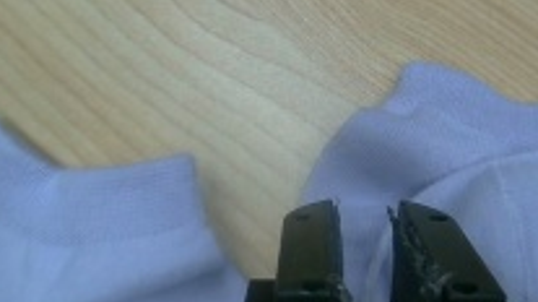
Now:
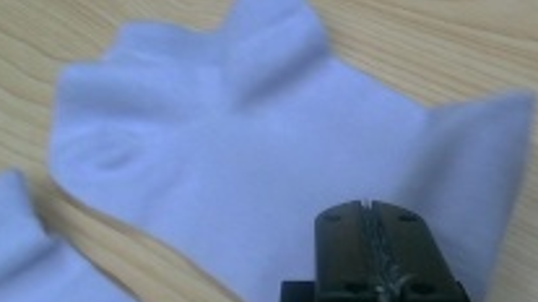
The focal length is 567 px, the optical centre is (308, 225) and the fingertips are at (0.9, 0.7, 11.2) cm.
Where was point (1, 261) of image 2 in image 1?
[154, 276]
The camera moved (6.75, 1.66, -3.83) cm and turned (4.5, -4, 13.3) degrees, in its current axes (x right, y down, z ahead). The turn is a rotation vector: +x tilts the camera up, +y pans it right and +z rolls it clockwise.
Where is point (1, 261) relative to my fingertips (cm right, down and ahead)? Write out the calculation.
Same point in image 1: (154, 276)
Lens distortion: small
With the camera's turn undone = (154, 276) rotated by (-4.5, 4, -13.3) degrees = (215, 349)
Shift in x = 215 - 1 = 214 px
Pixels from centre = 215 - 308 = -93 px
Depth = (focal length * move right - pixels from centre * move ahead) / shift = (567 * 6.75 - (-93) * (-3.83)) / 214 = (3827.25 - 356.19) / 214 = 3471.06 / 214 = 16.2 cm
Right of the camera = (x - centre x) * depth / focal length = (1 - 308) * 16.2 / 567 = -8.8 cm
Down from the camera = (y - centre y) * depth / focal length = (261 - 225) * 16.2 / 567 = 1.0 cm
From the fingertips = (right, down, depth) - fingertips = (-8.8, 1.0, 16.2) - (0.9, 0.7, 11.2) = (-9.7, 0.3, 5.0) cm
Between the fingers? no
